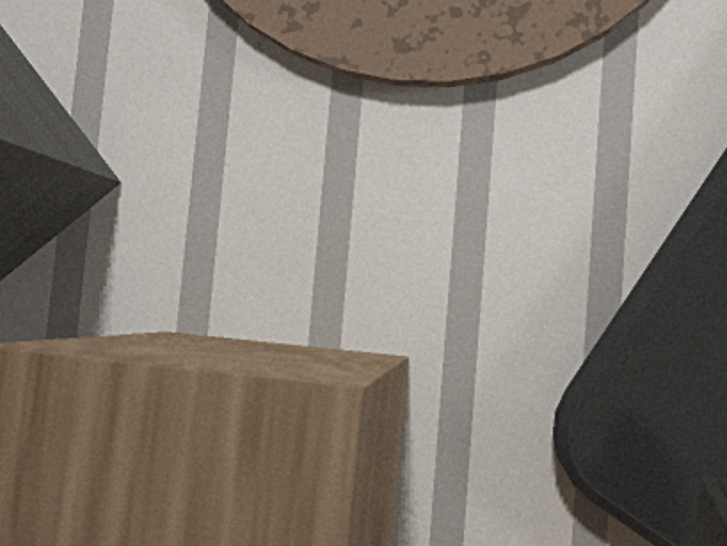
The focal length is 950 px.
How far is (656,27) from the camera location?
0.444ft

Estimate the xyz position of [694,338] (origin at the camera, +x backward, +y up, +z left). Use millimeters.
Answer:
(-125, -9, -44)

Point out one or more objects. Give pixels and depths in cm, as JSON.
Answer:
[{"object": "block", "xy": [167, 495], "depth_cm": 8.4}]

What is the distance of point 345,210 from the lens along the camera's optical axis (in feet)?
0.458

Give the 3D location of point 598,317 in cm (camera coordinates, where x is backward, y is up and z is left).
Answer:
(-13.5, -0.6, -3.3)

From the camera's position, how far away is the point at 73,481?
0.085 m

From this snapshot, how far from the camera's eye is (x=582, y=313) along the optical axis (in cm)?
13.5

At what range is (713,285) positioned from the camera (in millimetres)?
125

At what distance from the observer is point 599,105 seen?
0.446 feet

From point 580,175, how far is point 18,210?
7.8 centimetres

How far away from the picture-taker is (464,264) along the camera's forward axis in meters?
0.137

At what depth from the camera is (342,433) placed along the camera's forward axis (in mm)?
82

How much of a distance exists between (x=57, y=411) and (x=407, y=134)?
7.1 centimetres
